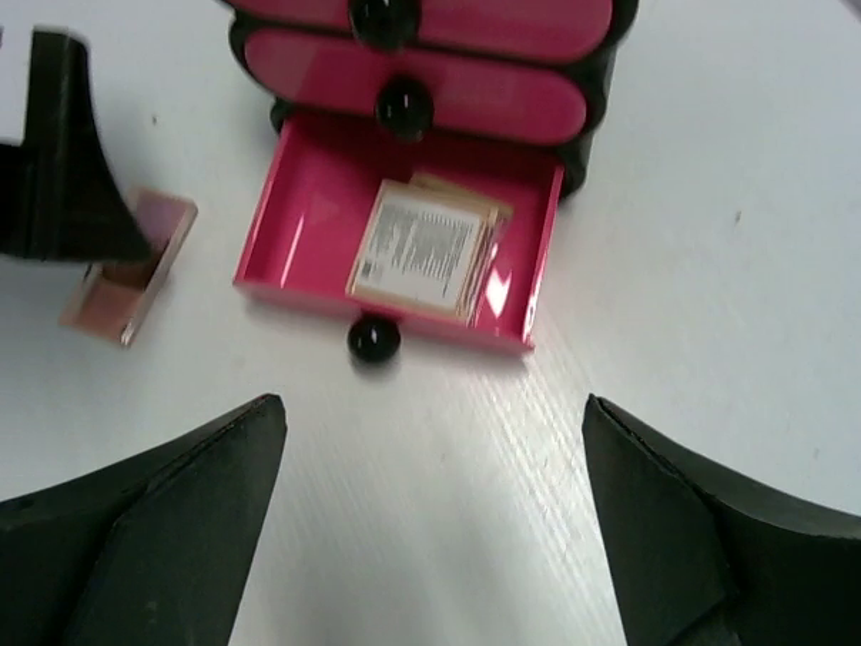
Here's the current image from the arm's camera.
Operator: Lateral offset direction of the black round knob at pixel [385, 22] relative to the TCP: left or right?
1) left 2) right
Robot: 1)
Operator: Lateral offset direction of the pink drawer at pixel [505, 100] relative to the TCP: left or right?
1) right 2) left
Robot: 1)
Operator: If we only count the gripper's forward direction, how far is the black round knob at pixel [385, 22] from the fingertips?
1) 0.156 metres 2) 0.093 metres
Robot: 1)
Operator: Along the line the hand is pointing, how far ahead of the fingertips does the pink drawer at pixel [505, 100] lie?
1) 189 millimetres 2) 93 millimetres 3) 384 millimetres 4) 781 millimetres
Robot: 1)
